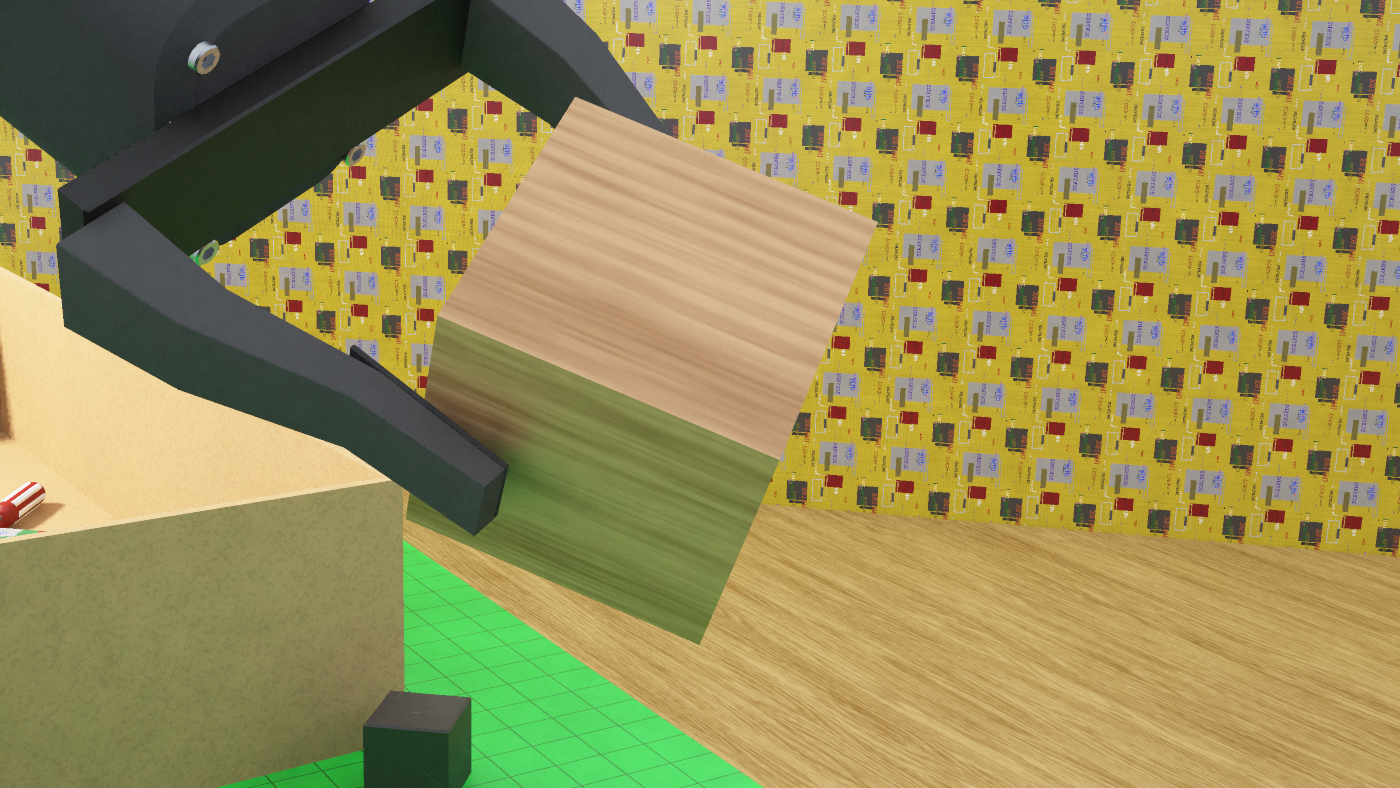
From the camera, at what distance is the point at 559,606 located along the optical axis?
3540mm

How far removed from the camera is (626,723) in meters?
0.803

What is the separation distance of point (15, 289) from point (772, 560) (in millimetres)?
2787

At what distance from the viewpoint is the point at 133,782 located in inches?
27.81

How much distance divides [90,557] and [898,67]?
3446 millimetres

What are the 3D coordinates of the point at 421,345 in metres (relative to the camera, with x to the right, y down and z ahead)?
(-0.681, -0.119, 4.315)

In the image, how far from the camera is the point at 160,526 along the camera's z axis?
0.691 m

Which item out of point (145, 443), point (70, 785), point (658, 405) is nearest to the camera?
point (658, 405)

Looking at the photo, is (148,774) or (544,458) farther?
(148,774)

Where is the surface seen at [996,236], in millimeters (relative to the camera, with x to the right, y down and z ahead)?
(673, -358, 4007)

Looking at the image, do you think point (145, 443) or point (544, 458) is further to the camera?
point (145, 443)

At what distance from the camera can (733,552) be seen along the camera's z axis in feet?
0.800

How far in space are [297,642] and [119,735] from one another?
0.260 ft

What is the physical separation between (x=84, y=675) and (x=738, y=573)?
122.38 inches

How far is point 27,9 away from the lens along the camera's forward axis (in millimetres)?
264

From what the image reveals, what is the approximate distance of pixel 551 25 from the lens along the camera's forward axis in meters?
0.292

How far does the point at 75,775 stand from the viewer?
0.691 m

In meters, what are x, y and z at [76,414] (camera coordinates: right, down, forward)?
(-0.386, 0.013, 1.093)

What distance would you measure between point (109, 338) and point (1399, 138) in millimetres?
3934

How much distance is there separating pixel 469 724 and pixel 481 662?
12.8cm

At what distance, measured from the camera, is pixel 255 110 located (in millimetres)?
261

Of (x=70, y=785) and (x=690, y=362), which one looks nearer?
(x=690, y=362)

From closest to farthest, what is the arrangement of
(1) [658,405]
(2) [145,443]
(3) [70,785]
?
(1) [658,405] → (3) [70,785] → (2) [145,443]
